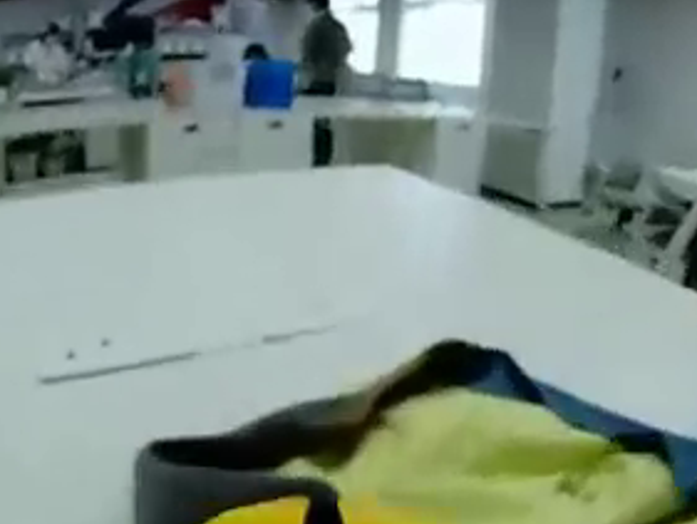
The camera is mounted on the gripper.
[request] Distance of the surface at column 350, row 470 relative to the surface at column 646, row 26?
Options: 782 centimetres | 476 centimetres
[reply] 476 centimetres
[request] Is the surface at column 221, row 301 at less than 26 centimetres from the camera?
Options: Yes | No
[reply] No
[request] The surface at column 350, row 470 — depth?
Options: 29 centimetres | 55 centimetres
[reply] 29 centimetres
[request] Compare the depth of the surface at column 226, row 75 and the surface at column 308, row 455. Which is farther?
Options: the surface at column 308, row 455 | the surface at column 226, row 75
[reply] the surface at column 226, row 75
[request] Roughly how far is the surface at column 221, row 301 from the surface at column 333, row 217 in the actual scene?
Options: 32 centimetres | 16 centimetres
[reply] 32 centimetres
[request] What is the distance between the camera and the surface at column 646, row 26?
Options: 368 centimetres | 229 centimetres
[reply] 368 centimetres
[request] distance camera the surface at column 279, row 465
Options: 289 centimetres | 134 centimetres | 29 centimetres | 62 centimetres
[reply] 29 centimetres
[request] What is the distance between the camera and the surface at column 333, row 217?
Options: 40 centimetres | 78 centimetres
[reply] 78 centimetres
